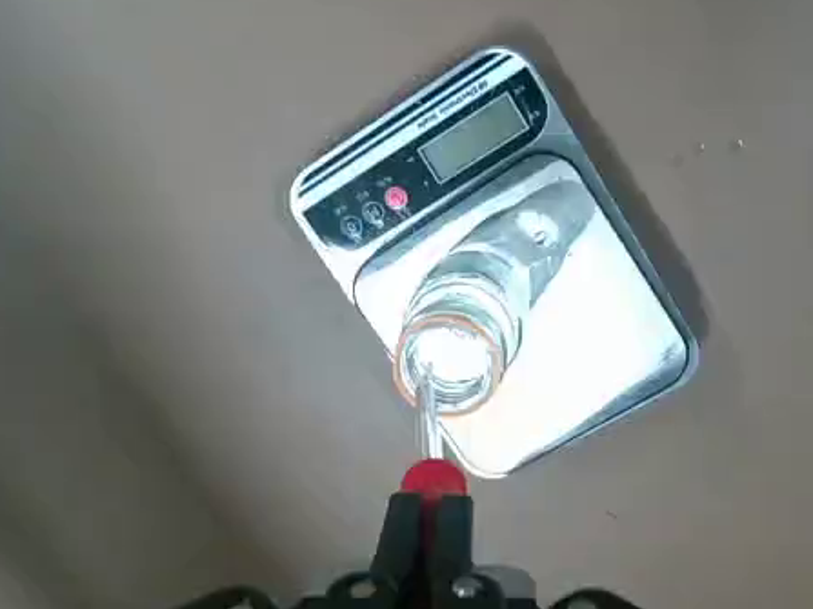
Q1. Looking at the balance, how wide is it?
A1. Maybe 14.4 cm.

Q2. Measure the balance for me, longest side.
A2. It's about 20.3 cm long.

